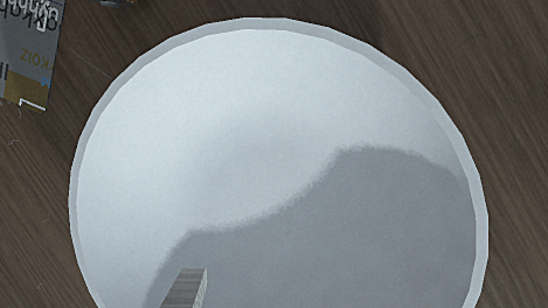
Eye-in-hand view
**For this image, determine the depth of the bowl at (282, 204).**
13.9 centimetres

**distance from camera to the point at (250, 289)?**
14.8 centimetres

**Tell me how far into the scene the point at (443, 183) sits, measured from the camera.**
10.9 centimetres

**The point at (178, 82) is how far from the camera?**
12.2 centimetres

**How far is the bowl at (282, 204) located from the point at (14, 126)?**
12.1 centimetres

